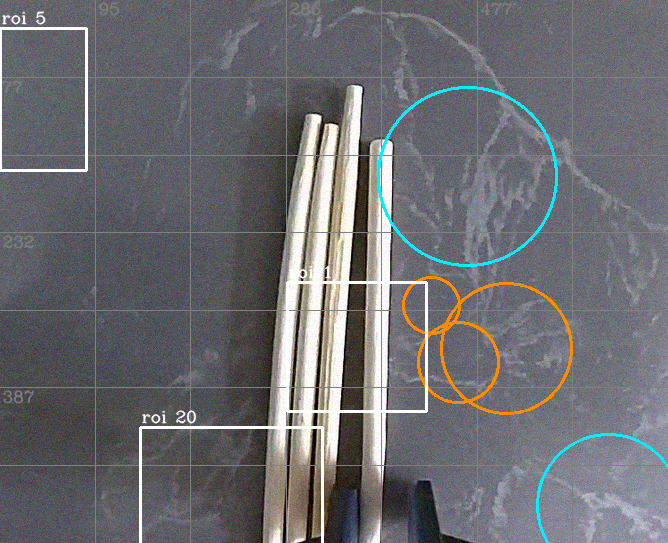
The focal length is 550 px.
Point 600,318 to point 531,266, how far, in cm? 2.1 centimeters.
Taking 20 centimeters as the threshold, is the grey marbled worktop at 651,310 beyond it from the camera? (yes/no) No.
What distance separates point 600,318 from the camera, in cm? 11.7 centimeters.
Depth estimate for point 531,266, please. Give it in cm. 11.9 centimeters.
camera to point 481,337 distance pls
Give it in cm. 11.9 centimeters.
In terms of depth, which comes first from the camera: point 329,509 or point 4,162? Point 329,509.
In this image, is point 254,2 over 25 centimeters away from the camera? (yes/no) No.
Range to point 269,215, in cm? 12.6 centimeters.
